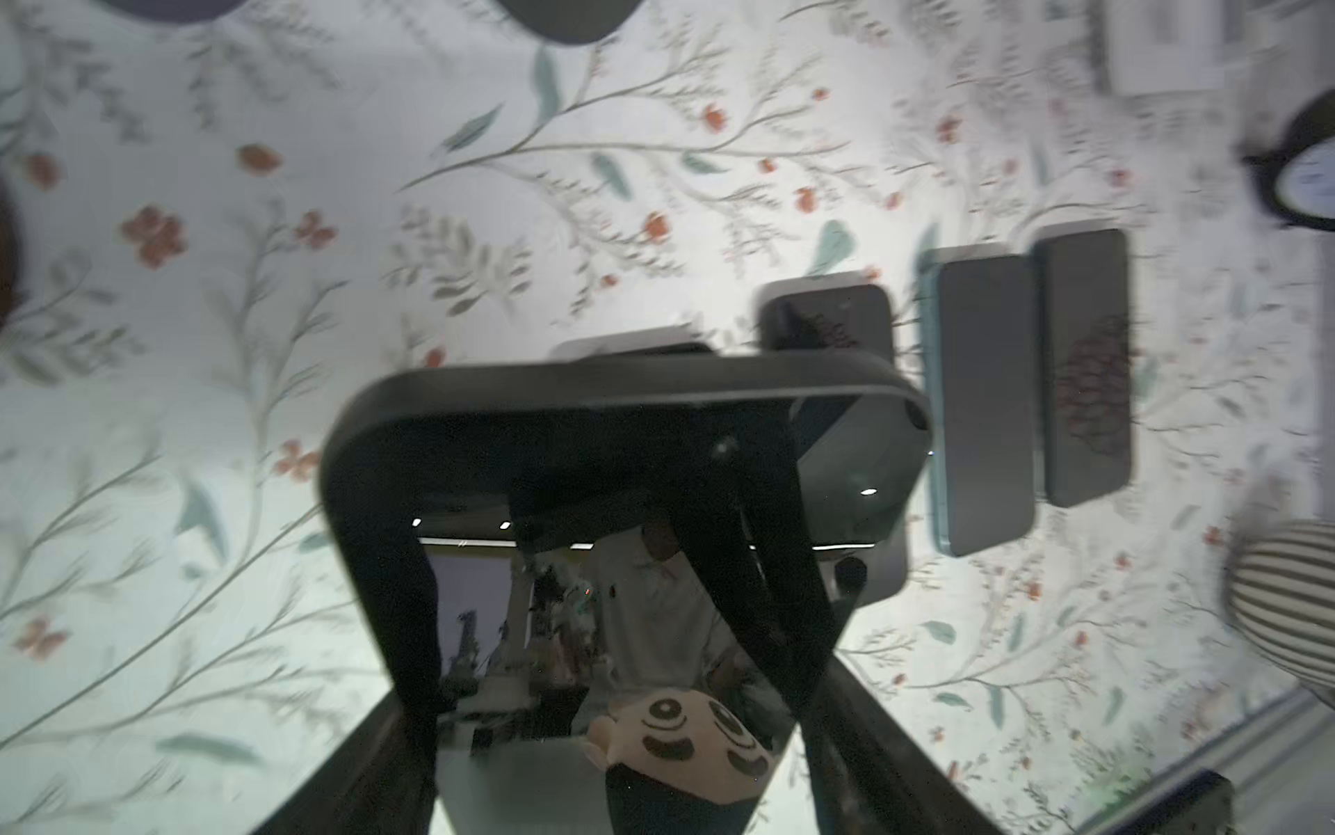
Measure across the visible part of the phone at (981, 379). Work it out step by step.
Physical size: about 14.6 cm
Opposite edges: (979, 258), (985, 547)
Size in pixels = sqrt((985 - 979)^2 + (547 - 258)^2) = 289 px
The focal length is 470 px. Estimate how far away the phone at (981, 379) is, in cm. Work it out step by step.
Depth = focal length * physical size / size in pixels = 470 * 14.6 / 289 = 23.7 cm
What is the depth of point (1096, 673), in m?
0.300
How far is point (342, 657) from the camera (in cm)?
17.3
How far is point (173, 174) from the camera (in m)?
0.152
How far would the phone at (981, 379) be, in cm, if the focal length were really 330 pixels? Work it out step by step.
Depth = focal length * physical size / size in pixels = 330 * 14.6 / 289 = 16.7 cm
